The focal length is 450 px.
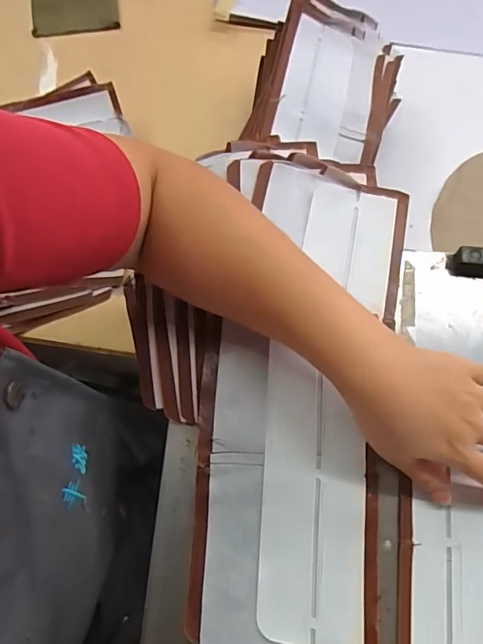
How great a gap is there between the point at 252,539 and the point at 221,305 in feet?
0.524

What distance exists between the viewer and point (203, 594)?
0.943 ft

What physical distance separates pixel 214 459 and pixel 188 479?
2.7 cm

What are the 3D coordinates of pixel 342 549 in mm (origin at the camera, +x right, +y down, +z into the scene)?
(68, 154, 290)

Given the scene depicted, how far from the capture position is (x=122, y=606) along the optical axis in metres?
0.392

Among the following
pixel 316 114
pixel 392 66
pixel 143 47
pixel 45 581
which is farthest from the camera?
pixel 143 47

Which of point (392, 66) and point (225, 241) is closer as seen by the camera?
point (225, 241)

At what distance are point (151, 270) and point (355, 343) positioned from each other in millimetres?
159

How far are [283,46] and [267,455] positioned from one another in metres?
0.412

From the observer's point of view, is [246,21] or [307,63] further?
[246,21]

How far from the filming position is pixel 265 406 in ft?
1.035

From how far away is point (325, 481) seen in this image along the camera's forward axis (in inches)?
11.77

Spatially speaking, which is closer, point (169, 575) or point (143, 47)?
point (169, 575)

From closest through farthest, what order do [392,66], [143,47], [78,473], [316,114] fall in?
[78,473]
[316,114]
[392,66]
[143,47]

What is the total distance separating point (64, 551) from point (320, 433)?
17.2cm

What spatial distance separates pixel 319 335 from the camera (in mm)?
266

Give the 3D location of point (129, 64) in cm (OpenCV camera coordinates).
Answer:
(-14.1, -32.8, 62.0)

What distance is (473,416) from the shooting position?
0.879 feet

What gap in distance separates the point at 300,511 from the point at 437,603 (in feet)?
0.350

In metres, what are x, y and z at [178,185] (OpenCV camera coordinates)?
(-0.040, -0.087, 0.305)

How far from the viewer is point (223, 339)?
33.4cm

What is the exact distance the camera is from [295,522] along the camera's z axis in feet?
0.967

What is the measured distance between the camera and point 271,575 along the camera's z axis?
288 millimetres
